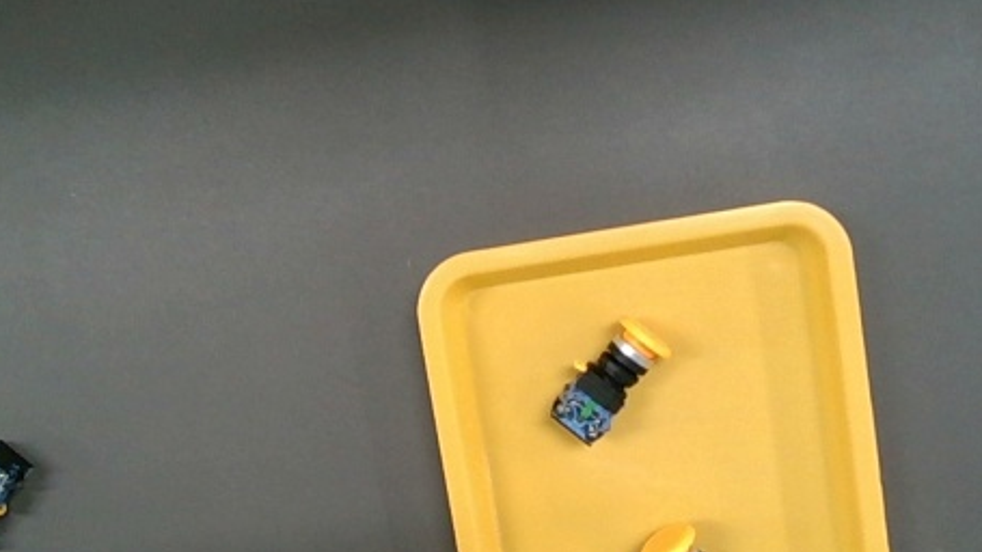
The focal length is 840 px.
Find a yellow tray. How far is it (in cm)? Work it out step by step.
Pixel: (743, 438)
Edge pixels: (451, 510), (875, 454)
Apparent size = sqrt((875 - 451)^2 + (510 - 454)^2) = 428 px
Actual size ≈ 26.5 cm
Depth = focal length * actual size / apparent size = 840 * 26.5 / 428 = 52.0 cm
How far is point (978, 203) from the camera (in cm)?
51.3
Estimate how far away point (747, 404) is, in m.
0.539
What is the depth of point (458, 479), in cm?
54.2
